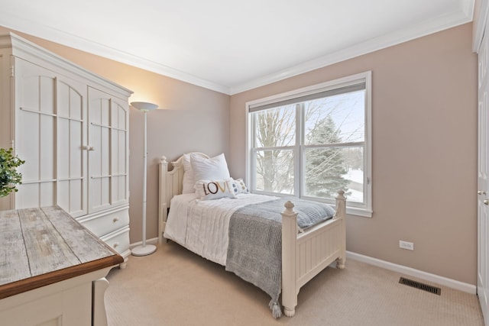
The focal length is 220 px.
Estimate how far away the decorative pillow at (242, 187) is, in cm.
319.5
